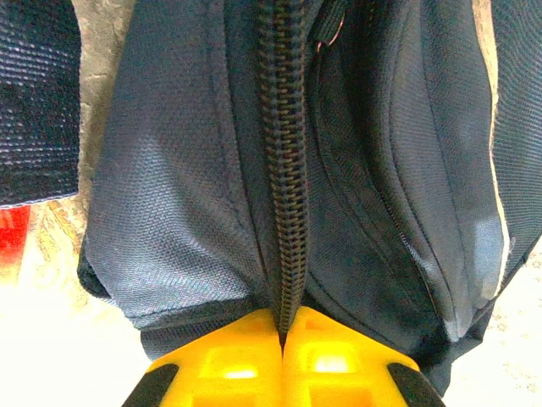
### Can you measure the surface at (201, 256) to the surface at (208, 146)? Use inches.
The distance is about 1.3 inches.

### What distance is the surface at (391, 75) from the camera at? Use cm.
9.9 centimetres, roughly.

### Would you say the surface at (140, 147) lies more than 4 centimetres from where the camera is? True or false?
True

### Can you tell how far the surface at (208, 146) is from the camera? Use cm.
Estimated at 8.2 centimetres.

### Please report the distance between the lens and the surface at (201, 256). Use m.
Maybe 0.095 metres.

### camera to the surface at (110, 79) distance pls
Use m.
I'd estimate 0.102 metres.

